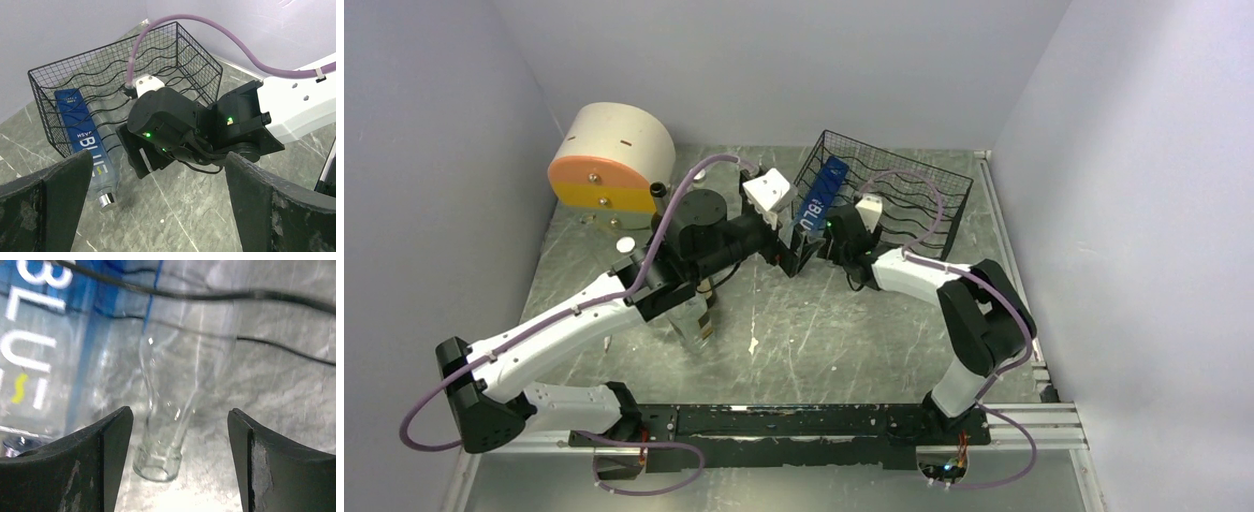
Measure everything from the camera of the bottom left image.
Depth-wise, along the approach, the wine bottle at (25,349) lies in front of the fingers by 1.9 cm.
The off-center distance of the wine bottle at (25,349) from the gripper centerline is 9.0 cm left.
